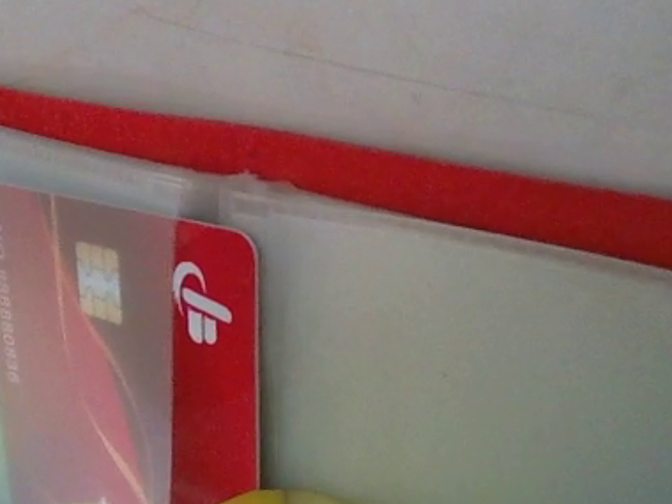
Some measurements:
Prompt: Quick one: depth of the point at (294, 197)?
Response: Roughly 83 mm from the viewpoint.

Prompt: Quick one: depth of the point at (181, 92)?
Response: Roughly 95 mm from the viewpoint.

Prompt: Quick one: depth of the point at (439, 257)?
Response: Roughly 77 mm from the viewpoint.

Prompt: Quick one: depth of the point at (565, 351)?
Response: Roughly 73 mm from the viewpoint.

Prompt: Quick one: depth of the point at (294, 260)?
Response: Roughly 84 mm from the viewpoint.

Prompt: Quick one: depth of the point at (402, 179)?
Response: Roughly 79 mm from the viewpoint.

